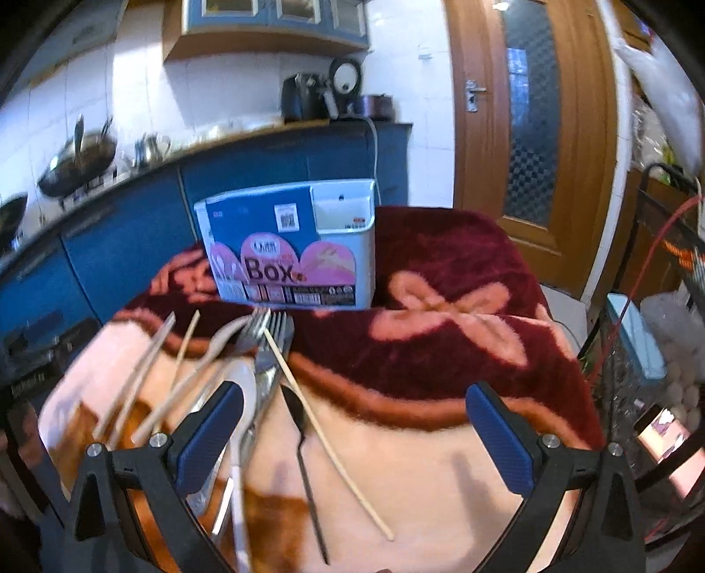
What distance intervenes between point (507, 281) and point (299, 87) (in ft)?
3.973

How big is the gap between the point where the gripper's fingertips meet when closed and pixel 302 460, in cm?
6.9

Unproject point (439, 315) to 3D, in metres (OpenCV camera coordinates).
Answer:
(0.079, 0.009, 0.240)

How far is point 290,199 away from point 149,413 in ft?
0.731

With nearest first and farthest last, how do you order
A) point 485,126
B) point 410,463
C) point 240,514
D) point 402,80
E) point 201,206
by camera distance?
point 240,514 → point 410,463 → point 201,206 → point 485,126 → point 402,80

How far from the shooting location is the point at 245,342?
0.234 metres

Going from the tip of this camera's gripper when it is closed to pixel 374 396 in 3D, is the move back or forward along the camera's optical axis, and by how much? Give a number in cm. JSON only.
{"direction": "forward", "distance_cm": 5.2}

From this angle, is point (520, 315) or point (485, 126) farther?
point (485, 126)

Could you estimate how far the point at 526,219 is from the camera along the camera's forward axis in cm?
114.3

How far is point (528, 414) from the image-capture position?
0.486 ft

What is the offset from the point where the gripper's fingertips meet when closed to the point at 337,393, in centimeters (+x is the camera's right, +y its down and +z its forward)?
(-1.2, 2.6, 5.6)

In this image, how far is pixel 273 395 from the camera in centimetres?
18.7

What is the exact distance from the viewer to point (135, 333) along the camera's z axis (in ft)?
0.843

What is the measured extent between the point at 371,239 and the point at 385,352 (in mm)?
103

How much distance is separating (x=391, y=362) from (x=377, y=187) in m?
1.246

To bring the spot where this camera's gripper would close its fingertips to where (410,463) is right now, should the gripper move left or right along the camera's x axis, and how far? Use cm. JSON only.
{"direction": "right", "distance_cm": 3.3}

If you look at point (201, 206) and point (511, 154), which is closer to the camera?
point (201, 206)

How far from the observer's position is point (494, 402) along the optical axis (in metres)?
0.087

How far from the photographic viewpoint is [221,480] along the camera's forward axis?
13.1 cm

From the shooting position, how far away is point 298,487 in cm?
13.0

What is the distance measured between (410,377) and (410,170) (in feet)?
5.038

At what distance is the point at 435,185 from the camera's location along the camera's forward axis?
1.391m

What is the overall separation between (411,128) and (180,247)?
1.328m

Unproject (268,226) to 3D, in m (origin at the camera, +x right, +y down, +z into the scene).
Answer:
(-0.076, -0.071, 0.226)

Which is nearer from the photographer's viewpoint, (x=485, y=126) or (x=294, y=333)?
(x=294, y=333)

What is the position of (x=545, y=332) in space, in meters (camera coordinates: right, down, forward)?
(0.181, 0.024, 0.207)

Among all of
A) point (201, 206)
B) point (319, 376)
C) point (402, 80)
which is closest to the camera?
point (319, 376)
